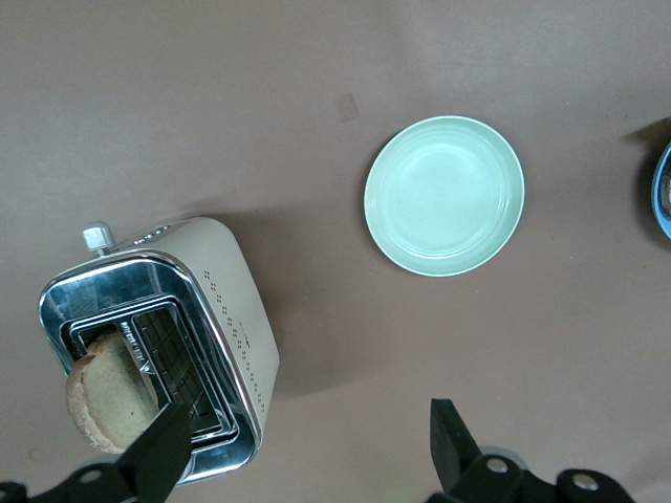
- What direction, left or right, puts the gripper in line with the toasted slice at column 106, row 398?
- Left
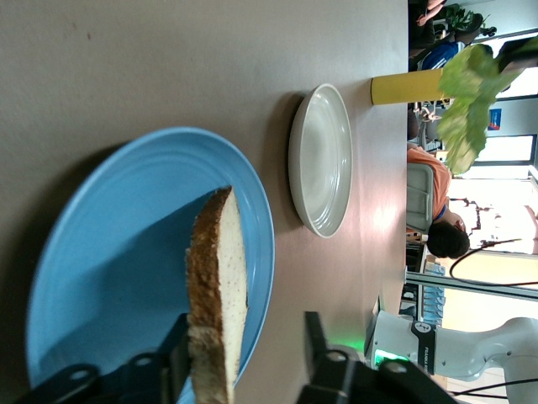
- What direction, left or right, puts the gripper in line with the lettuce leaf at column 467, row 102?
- Right
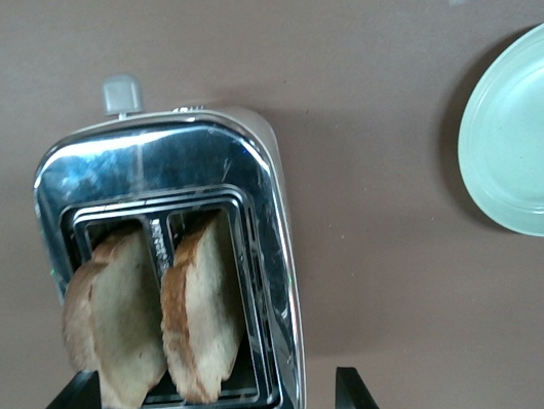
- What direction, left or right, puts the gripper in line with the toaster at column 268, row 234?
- Right
